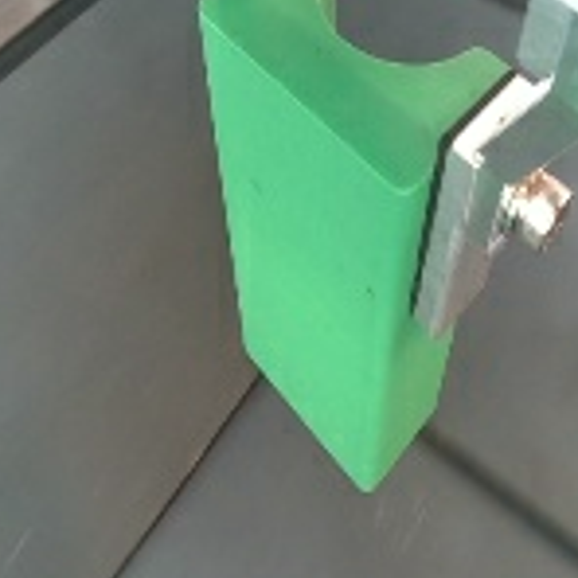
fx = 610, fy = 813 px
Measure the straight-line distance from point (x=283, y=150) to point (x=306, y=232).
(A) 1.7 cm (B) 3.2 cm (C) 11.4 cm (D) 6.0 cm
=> A
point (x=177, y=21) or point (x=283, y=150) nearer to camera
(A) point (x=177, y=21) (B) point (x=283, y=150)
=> B
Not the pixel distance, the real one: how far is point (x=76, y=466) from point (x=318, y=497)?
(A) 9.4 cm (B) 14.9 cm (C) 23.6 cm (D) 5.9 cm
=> B
